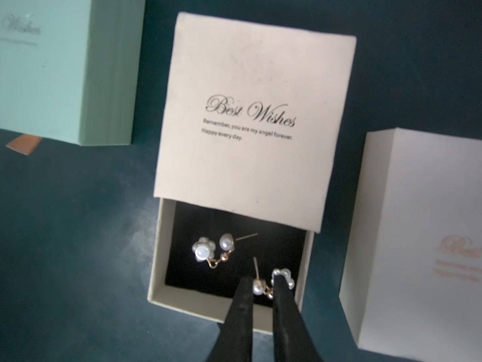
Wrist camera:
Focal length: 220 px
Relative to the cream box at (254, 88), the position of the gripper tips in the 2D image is lower.
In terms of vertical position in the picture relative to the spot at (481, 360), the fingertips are further up.
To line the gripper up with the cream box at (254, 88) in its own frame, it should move 0.5 centimeters left and 7.1 centimeters up.
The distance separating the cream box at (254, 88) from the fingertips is 8.4 centimeters.
